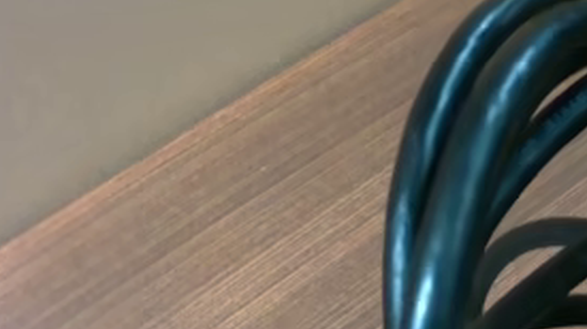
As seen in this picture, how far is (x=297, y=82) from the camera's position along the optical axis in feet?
1.752

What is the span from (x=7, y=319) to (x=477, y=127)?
1.513 feet

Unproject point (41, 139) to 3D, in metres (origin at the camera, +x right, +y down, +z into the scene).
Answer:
(-0.164, -0.016, 0.497)

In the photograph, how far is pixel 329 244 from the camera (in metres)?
0.431

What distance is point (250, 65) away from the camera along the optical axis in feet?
1.775

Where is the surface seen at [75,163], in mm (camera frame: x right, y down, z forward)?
(-149, -1, 520)

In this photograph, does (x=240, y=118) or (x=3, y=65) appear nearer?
(x=3, y=65)

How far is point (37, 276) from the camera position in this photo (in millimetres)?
493

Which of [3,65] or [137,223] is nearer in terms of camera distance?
[3,65]

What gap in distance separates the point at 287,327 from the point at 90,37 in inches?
8.83

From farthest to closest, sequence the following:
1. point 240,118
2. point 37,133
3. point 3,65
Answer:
point 240,118 > point 37,133 > point 3,65

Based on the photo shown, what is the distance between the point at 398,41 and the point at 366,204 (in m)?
0.151

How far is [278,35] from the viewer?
0.536 metres

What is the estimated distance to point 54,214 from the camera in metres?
0.525

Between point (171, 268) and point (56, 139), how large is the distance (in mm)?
123

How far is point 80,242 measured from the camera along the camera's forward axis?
500 millimetres

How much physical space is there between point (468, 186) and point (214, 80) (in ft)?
1.547

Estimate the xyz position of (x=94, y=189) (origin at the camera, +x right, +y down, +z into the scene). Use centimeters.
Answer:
(-13.9, 1.8, 52.9)

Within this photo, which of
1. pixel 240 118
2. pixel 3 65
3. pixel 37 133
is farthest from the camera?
pixel 240 118

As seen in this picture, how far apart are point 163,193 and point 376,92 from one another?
0.166 m

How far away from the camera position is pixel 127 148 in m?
0.534

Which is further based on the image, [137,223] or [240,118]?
[240,118]

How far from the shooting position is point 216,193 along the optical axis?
489mm
